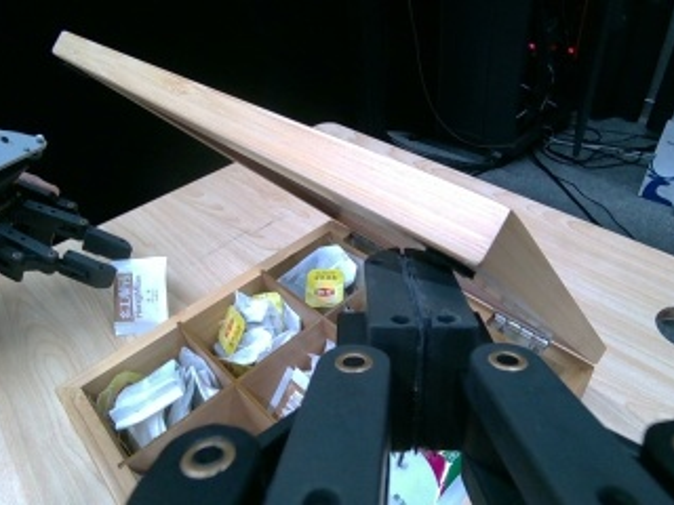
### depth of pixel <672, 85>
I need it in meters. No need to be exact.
1.70 m.

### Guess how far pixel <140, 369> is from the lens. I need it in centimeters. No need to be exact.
31 cm.

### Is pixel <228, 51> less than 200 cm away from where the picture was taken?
Yes.

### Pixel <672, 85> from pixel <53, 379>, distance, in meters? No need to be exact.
2.16 m.

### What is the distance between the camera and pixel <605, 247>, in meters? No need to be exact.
0.44 m.

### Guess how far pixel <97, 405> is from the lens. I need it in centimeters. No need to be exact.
29 cm.

